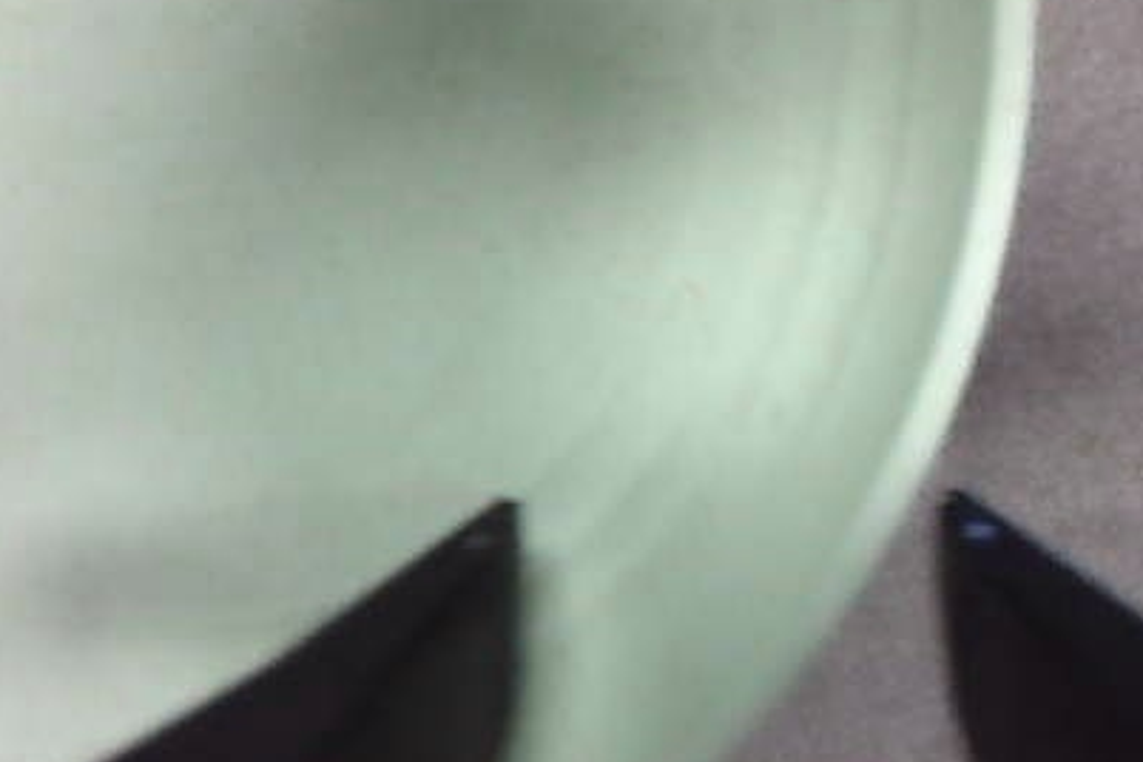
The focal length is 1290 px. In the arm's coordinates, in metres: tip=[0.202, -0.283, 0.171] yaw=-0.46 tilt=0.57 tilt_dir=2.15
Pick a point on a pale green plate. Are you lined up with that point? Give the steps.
Pale green plate: at (419, 49)
Going straight down, the gripper lands at: (812, 495)
Offset right in the picture ≈ -0.052 m
Offset up in the picture ≈ 0.053 m
Picture right, in the arm's axes = (cos(yaw), sin(yaw)) = (cos(-0.46), sin(-0.46)) = (0.896, -0.444)
Picture up, in the arm's axes = (-sin(yaw), cos(yaw)) = (0.444, 0.896)
Move = offset right × picture right + offset up × picture up = -0.052 × (0.896, -0.444) + 0.053 × (0.444, 0.896) = (-0.023, 0.071) m
New position = tip + move = (0.202, -0.283) + (-0.023, 0.071) = (0.179, -0.212) m
Length of the move = √((-0.023)² + 0.071²) = 0.075 m
Lined up (within 0.02 m)? 0.075 ≥ 0.02, so no
